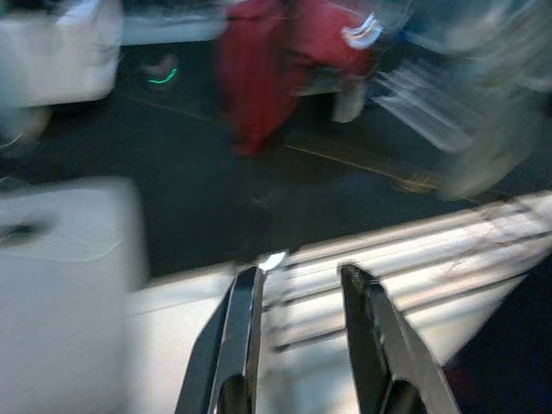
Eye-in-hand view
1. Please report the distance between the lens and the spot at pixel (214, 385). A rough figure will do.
I'd estimate 7 cm.
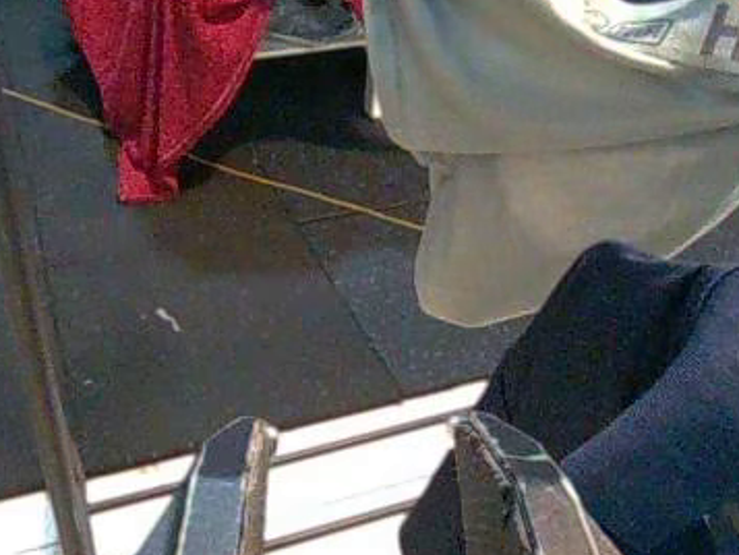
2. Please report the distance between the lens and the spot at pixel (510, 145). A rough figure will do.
I'd estimate 46 cm.
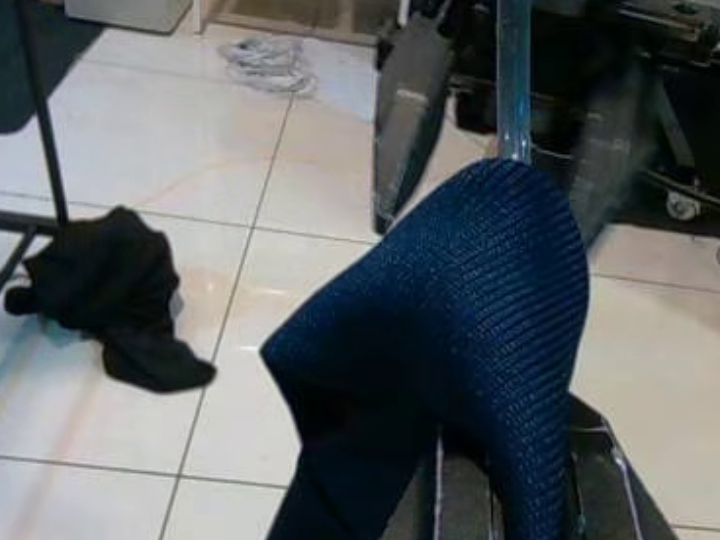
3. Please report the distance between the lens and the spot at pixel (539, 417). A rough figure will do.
I'd estimate 8 cm.
